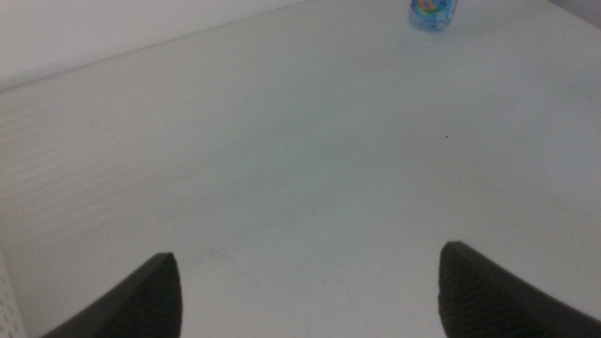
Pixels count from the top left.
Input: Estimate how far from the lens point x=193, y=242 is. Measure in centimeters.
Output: Around 41.0 centimeters.
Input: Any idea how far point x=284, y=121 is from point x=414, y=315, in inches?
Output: My estimate is 10.6 inches.
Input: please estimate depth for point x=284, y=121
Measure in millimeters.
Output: Its depth is about 521 millimeters.
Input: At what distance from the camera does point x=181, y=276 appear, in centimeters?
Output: Estimated at 38.7 centimeters.
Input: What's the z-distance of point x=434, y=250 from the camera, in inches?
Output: The depth is 15.8 inches.
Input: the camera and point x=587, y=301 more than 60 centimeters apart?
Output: no
